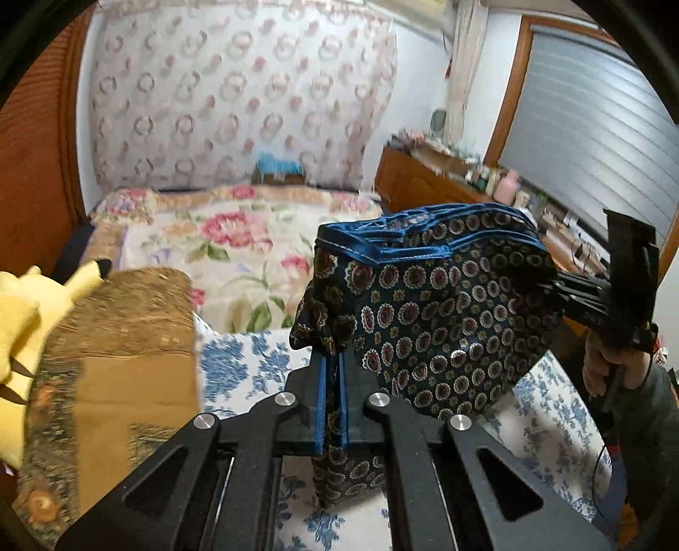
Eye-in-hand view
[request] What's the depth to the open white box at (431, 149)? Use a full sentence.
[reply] No open white box in view, so I can't say.
